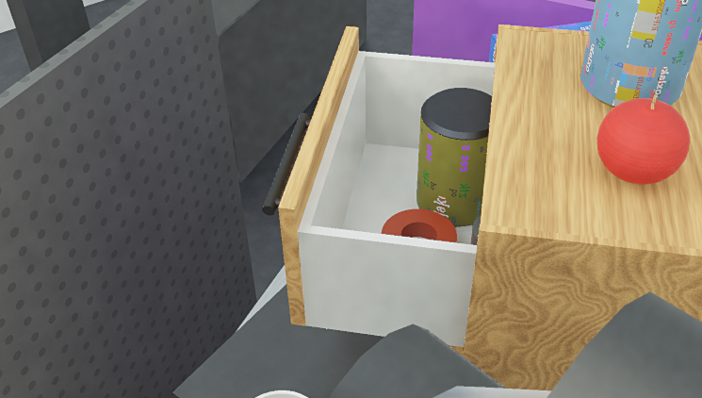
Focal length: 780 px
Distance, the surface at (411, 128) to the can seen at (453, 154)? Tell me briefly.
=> Best guess: 13.9 centimetres.
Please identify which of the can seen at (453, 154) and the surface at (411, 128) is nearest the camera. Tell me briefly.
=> Pretty sure it's the can seen at (453, 154).
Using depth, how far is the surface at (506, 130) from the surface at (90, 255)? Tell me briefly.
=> ~71.5 centimetres
